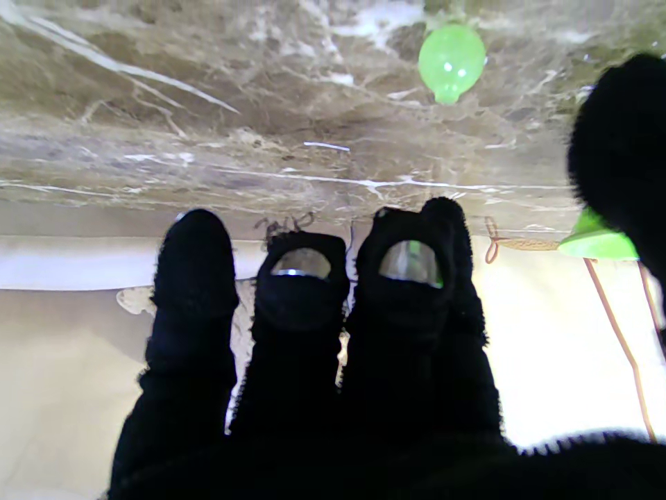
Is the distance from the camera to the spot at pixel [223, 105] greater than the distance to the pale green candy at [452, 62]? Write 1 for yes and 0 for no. 1
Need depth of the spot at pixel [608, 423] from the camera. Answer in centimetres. roughly 53.1 centimetres
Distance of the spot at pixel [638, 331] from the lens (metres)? roughly 0.585 metres
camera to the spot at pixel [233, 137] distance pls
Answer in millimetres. roughly 209 millimetres
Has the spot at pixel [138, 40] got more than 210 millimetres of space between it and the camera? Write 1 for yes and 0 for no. 0
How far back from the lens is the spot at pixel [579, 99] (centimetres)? roughly 15.0 centimetres
